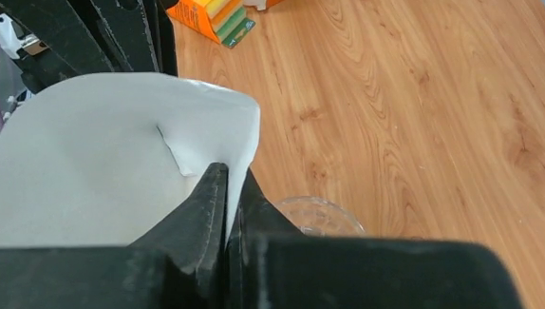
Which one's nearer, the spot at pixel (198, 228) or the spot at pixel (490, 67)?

spot at pixel (198, 228)

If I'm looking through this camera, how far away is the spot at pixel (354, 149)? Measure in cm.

56.4

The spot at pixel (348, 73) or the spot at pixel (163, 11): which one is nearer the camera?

spot at pixel (163, 11)

